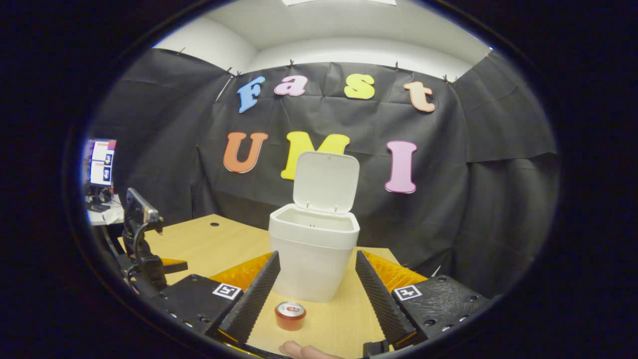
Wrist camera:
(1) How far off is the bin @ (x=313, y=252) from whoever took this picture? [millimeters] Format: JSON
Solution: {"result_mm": 319}
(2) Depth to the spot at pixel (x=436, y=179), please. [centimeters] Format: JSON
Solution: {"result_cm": 69.6}
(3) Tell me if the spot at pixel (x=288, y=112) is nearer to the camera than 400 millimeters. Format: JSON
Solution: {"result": false}
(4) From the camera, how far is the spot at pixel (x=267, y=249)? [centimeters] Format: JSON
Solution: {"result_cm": 65.1}
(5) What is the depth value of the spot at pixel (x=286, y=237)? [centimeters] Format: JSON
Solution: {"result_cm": 32.3}
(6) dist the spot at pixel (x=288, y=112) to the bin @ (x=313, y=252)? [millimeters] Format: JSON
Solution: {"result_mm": 903}
